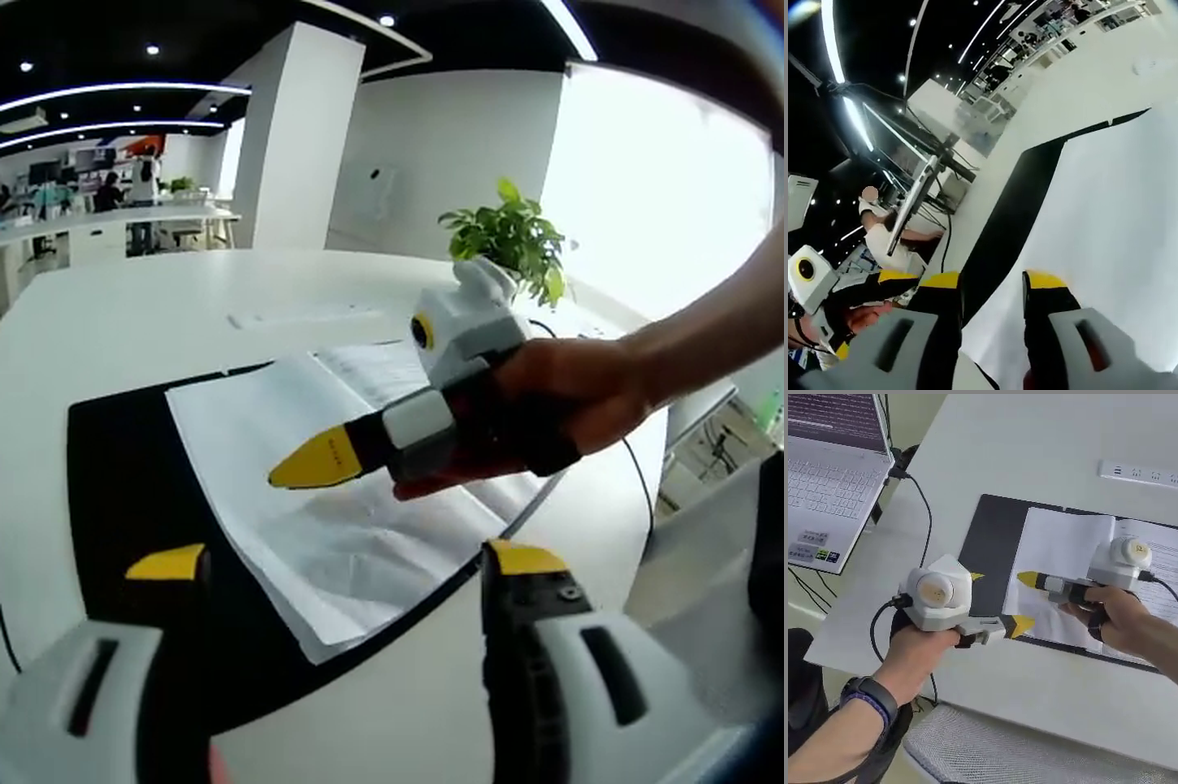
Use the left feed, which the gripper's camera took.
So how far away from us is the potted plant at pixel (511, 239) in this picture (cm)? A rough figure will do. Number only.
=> 81
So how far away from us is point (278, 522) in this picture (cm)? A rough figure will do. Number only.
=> 22
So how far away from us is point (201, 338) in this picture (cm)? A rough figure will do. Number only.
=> 41
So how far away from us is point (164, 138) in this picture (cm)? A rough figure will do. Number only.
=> 419
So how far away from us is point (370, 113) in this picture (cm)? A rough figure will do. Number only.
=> 283
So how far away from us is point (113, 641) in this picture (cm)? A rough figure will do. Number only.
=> 4
